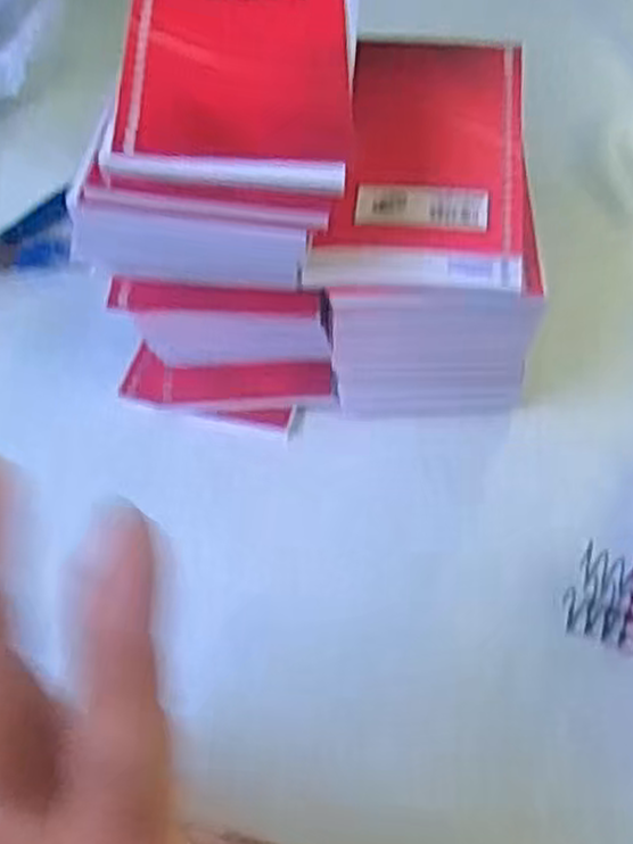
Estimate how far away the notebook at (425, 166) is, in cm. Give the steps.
Edge pixels: (415, 41), (415, 288)
Actual size ≈ 9.9 cm
Size in the image = 288 − 41 = 247 px
Focal length ≈ 890 px
Depth = focal length × actual size / size in the image = 890 × 9.9 / 247 = 35.7 cm
